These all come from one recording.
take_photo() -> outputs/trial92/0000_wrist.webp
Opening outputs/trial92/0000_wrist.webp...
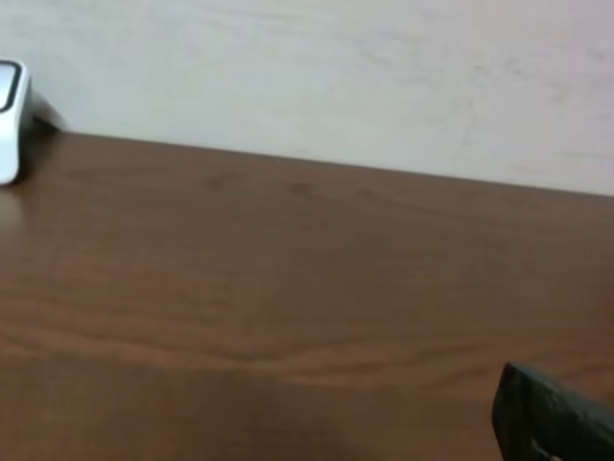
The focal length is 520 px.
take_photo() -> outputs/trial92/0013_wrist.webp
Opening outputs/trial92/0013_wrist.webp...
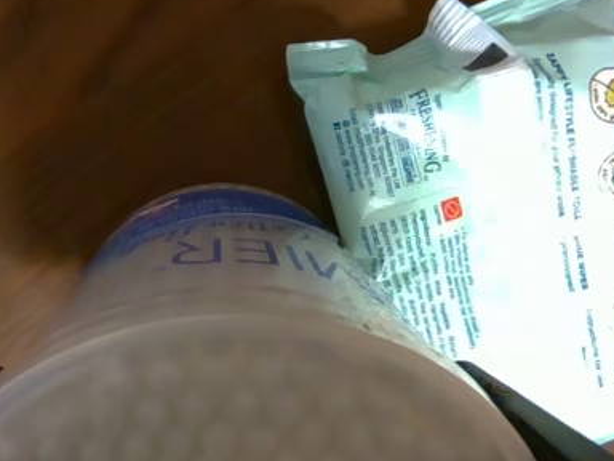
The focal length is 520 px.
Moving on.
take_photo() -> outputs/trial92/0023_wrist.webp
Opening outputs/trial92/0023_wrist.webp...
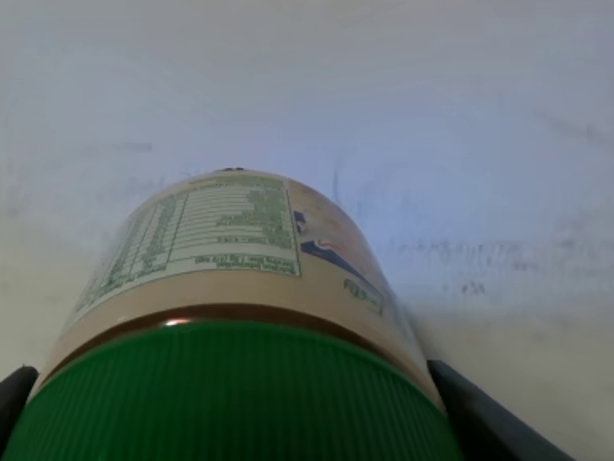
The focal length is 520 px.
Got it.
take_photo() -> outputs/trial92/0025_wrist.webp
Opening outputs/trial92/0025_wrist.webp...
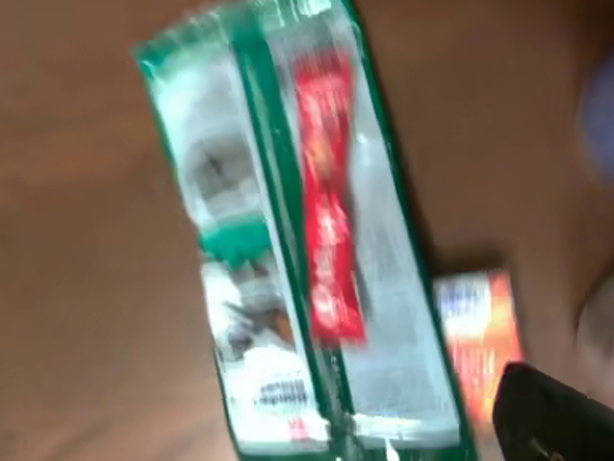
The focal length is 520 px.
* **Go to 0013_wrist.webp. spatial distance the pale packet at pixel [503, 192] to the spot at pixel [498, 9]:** 48 millimeters
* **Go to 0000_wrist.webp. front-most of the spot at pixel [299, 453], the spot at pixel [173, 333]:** the spot at pixel [299, 453]
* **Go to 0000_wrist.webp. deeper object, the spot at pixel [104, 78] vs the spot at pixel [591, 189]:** the spot at pixel [591, 189]
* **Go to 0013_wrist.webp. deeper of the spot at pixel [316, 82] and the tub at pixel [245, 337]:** the spot at pixel [316, 82]
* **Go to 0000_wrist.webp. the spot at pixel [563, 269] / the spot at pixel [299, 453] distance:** 346 millimeters
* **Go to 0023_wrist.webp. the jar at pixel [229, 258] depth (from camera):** 80 millimeters
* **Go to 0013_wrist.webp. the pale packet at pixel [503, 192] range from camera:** 140 millimeters
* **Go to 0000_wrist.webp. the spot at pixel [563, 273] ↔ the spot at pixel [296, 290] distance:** 266 millimeters
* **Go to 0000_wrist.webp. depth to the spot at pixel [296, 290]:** 404 millimeters
